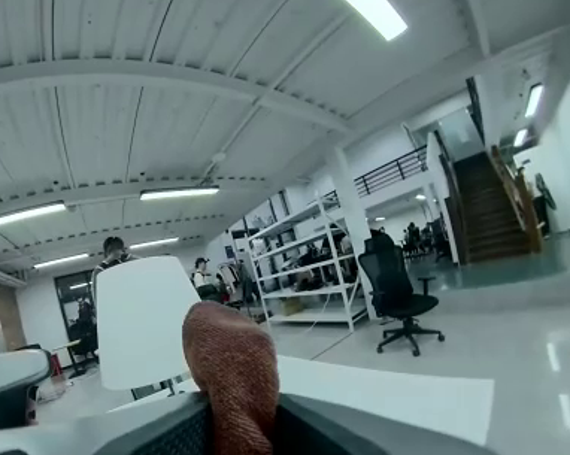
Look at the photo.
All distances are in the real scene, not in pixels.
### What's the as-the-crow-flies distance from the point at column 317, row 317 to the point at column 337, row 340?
Approx. 89.9 cm

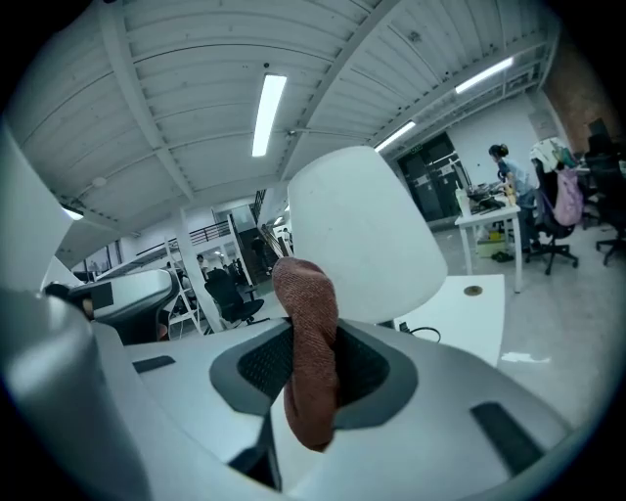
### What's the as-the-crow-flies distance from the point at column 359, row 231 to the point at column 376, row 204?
Approx. 3.3 cm

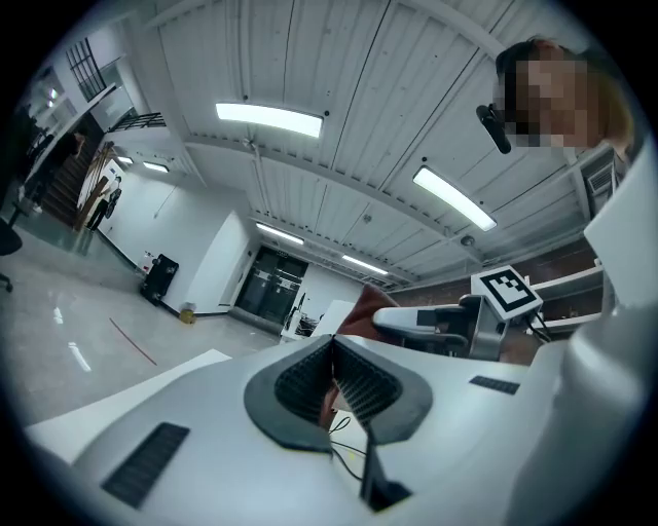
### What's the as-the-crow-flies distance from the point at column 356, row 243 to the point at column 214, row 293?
Approx. 359.3 cm

